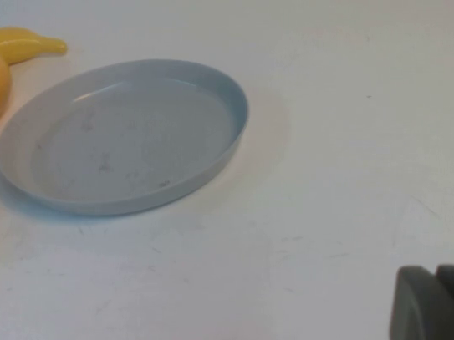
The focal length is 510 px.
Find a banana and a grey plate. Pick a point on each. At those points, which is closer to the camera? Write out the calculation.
Banana: pixel (18, 45), depth ≈ 49.7 cm
Grey plate: pixel (126, 137), depth ≈ 39.3 cm
Depths: 39.3 < 49.7
Closer to the camera: grey plate
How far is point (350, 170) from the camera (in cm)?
34.5
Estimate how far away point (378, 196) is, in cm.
32.4
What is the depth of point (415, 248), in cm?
29.0
